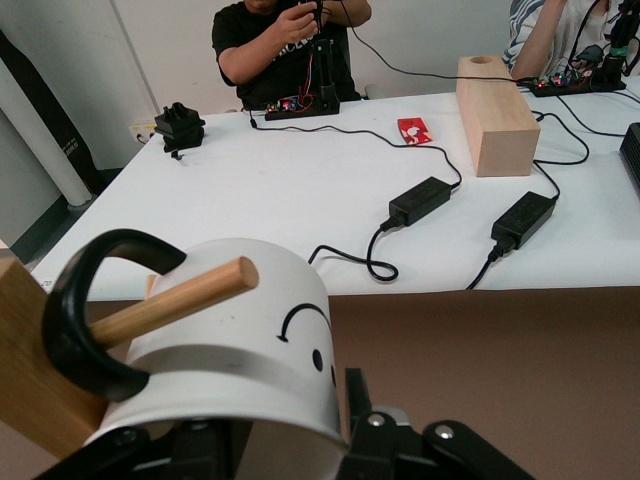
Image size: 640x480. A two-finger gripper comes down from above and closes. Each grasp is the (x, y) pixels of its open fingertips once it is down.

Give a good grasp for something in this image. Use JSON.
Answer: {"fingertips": [[496, 217], [545, 233]]}

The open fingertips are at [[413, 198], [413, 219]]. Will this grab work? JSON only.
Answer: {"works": false, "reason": "too_narrow"}

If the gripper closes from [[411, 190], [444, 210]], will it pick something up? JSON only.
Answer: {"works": true}

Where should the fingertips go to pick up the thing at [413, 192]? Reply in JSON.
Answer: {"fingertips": [[385, 213], [424, 218]]}

